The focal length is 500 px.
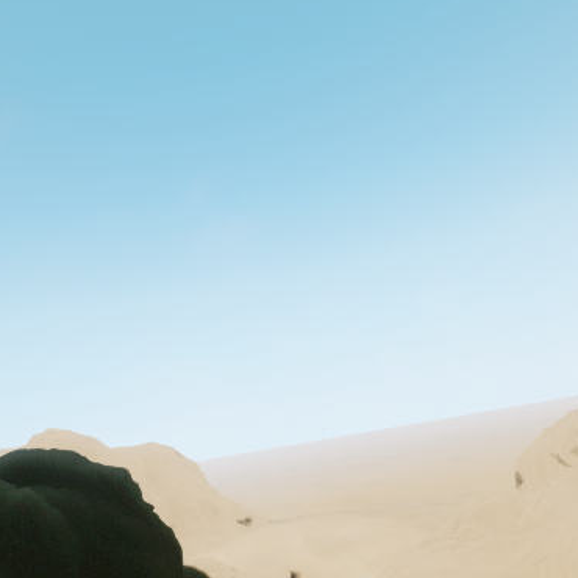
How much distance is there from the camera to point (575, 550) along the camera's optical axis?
147 feet

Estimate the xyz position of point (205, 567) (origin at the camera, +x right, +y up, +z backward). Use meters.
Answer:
(-9.37, -30.99, -52.28)

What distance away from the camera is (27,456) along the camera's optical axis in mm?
37468

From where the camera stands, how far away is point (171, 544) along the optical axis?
39504mm

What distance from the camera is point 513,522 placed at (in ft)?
166

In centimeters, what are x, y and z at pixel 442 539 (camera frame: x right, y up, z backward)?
(1598, -2664, -5163)

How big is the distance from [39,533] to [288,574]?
47.8 m

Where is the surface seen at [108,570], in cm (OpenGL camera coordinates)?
(-1216, -1899, -3128)

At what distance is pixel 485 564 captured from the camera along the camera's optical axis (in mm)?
47051

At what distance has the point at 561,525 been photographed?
46799 mm

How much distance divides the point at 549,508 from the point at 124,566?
136ft

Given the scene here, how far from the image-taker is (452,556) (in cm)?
4875

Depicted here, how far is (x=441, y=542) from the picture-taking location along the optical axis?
168 feet

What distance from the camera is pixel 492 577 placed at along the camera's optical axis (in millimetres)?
45739
